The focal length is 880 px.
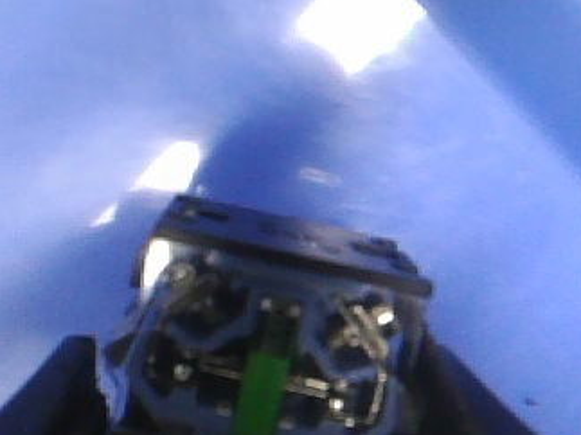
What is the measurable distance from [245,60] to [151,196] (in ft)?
0.10

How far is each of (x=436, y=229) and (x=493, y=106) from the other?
0.080 feet

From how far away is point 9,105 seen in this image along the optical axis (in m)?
0.16

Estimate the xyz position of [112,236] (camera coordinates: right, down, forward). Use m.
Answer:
(-0.033, 0.003, 0.162)

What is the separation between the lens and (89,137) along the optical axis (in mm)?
159

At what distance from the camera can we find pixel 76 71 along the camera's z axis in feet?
0.51

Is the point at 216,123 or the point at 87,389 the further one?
the point at 216,123

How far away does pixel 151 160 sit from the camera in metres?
0.16

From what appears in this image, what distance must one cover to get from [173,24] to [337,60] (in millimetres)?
30

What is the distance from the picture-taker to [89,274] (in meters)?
0.16

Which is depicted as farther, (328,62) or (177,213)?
(328,62)

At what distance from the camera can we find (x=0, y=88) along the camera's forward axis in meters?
0.16

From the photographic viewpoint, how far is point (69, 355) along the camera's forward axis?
0.373ft

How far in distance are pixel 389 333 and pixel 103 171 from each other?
7.1 cm

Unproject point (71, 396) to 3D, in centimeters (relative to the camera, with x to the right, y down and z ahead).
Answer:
(-2.6, 2.1, 10.3)

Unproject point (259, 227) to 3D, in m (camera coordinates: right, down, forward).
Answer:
(-0.004, 0.001, 0.121)

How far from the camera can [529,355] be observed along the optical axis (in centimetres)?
16.7

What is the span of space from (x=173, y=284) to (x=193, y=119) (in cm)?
5.7

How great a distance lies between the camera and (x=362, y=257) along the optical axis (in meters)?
0.12

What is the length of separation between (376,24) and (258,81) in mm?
23

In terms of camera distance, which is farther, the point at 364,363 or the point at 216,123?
the point at 216,123
